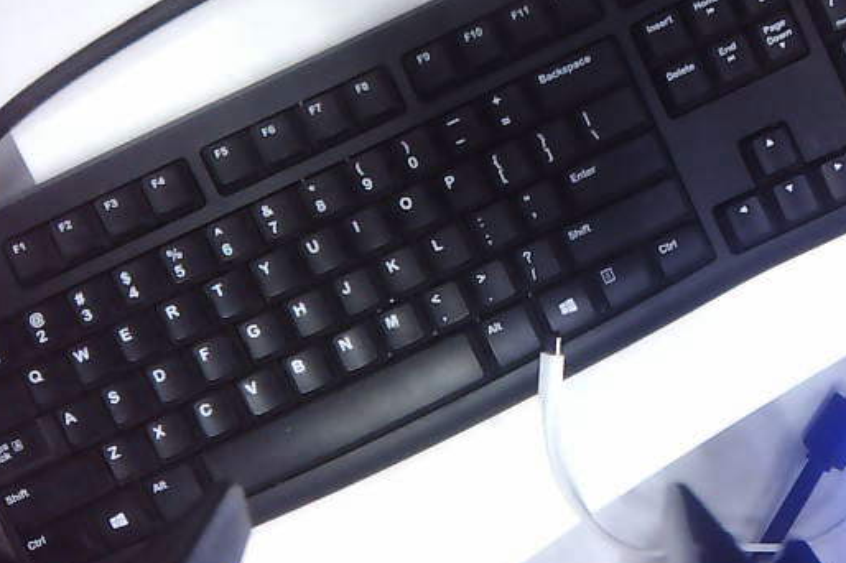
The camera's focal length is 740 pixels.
What forward advance puts the fingertips level with the Logitech keyboard located at (395,259)? Report lengths in cm. No need to be exact. Format: JSON
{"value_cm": 17}
Figure out whether the Logitech keyboard located at (395,259) lies left or right of the hand. Format: JSON
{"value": "left"}
